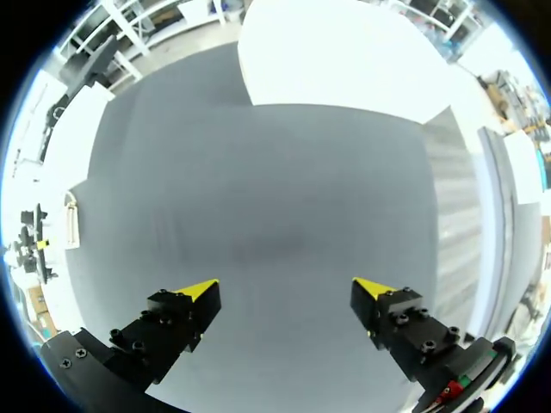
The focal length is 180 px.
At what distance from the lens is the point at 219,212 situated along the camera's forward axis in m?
0.287

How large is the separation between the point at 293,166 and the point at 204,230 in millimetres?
181

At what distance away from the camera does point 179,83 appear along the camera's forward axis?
0.309 metres

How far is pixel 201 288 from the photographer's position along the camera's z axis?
92 millimetres

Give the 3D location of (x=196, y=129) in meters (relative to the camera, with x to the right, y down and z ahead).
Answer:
(-0.170, -0.163, 0.298)

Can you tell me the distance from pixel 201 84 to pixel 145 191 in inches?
10.43

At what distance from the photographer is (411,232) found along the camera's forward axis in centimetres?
27.8

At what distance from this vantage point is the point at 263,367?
0.265 meters

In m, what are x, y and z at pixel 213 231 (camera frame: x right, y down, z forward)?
(-0.118, 0.030, 0.285)

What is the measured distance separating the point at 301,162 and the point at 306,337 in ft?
1.004

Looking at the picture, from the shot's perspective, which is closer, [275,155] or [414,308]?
[414,308]

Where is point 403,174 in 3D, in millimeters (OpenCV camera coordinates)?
(223, -74, 285)

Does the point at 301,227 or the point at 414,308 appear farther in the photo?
the point at 301,227

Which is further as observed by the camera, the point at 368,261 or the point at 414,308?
the point at 368,261

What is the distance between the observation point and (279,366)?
0.265 meters

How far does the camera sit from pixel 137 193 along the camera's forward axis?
293mm

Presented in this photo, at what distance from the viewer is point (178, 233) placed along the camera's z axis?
0.286m

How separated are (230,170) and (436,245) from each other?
428 mm

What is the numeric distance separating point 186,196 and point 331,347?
0.384m

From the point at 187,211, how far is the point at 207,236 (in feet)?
0.192

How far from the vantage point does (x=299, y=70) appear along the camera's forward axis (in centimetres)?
20.8
